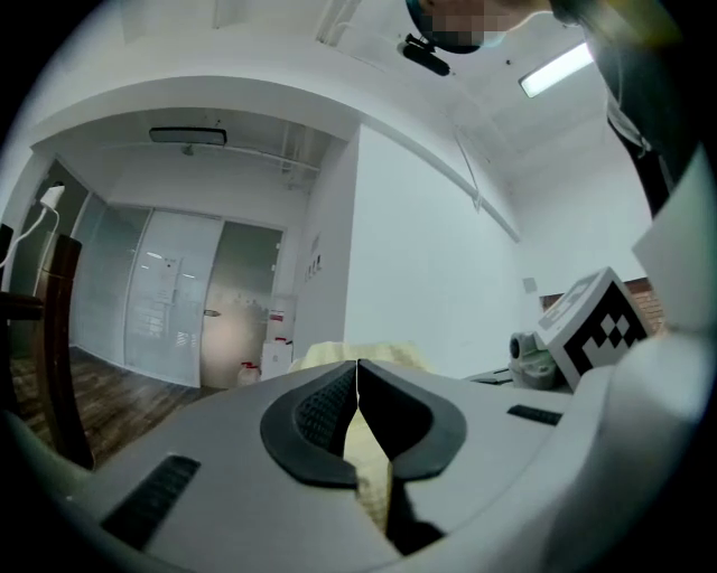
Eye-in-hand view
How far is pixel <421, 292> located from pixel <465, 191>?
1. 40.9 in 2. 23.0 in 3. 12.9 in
1. 40.9 in
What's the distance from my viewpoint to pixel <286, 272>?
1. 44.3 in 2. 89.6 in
2. 89.6 in
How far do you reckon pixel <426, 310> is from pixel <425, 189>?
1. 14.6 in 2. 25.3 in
2. 25.3 in
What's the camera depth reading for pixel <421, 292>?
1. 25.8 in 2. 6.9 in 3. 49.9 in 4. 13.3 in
1. 25.8 in
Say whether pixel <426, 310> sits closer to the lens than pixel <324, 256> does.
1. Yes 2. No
1. Yes
